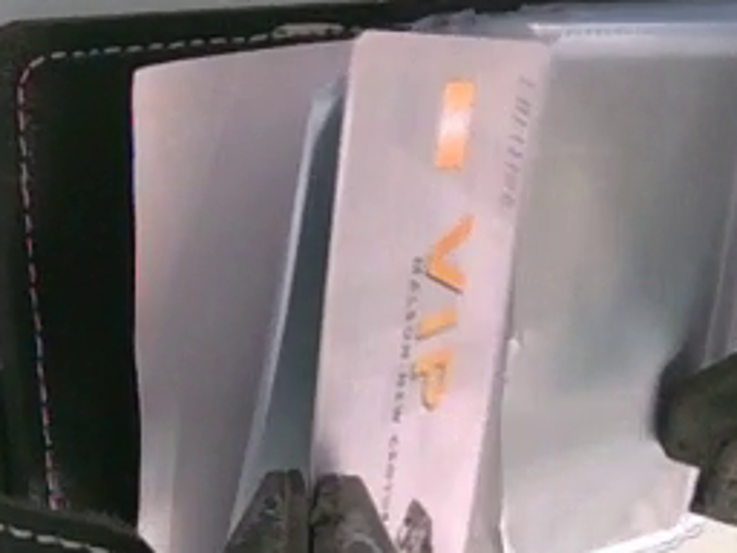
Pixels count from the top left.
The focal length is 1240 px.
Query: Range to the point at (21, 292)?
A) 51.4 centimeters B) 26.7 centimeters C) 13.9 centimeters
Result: C
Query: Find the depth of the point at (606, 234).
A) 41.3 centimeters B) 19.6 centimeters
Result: B
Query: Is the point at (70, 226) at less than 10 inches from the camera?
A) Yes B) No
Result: A
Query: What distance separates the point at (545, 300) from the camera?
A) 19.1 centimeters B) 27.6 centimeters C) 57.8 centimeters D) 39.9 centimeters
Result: A
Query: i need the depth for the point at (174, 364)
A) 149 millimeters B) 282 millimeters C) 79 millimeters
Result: A
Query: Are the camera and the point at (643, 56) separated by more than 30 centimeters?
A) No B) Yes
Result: A
